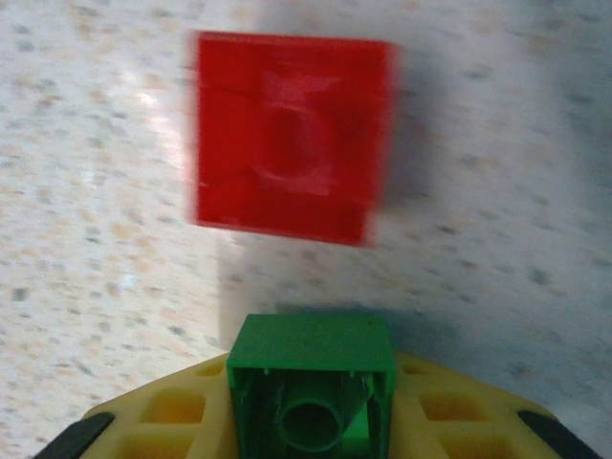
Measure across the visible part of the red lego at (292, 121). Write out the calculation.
Actual span ≈ 3.1 cm
Edges: (286, 236), (297, 36)
Span in the image = √((297 - 286)² + (236 - 36)²) = 200 px
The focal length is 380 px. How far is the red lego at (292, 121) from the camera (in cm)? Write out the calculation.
Distance = focal length · actual span / span in the image = 380 · 3.1 / 200 = 5.9 cm
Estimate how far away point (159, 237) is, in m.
0.094
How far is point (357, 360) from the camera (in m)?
0.072
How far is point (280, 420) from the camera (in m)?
0.077
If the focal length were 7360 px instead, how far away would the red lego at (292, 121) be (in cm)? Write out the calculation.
Distance = focal length · actual span / span in the image = 7360 · 3.1 / 200 = 114.1 cm
